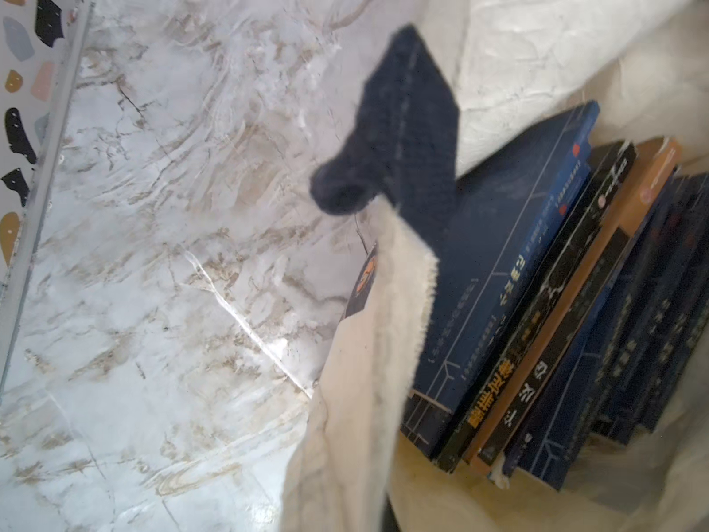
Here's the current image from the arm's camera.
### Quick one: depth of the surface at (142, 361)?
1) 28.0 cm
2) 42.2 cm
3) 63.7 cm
1) 28.0 cm

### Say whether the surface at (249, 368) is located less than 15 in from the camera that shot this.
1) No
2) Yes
2) Yes

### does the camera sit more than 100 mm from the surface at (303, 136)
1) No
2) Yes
2) Yes

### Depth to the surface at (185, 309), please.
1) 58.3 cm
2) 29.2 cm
2) 29.2 cm

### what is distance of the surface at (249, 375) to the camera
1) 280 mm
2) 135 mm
1) 280 mm

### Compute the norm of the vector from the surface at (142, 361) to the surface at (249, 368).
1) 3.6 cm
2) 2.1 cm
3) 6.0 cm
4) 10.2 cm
4) 10.2 cm

